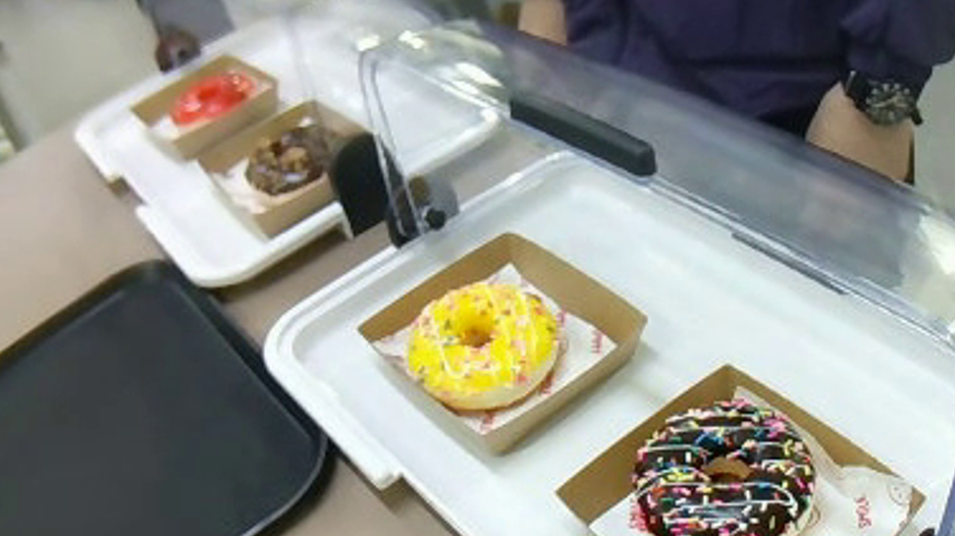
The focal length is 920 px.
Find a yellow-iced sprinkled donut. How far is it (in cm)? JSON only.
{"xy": [486, 341], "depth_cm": 56.7}
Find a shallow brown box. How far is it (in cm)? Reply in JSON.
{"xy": [587, 298], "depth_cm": 58.9}
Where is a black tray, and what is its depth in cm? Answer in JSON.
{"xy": [118, 455], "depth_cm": 57.0}
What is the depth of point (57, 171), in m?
0.880
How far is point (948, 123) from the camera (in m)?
2.385
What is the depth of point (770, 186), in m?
0.382
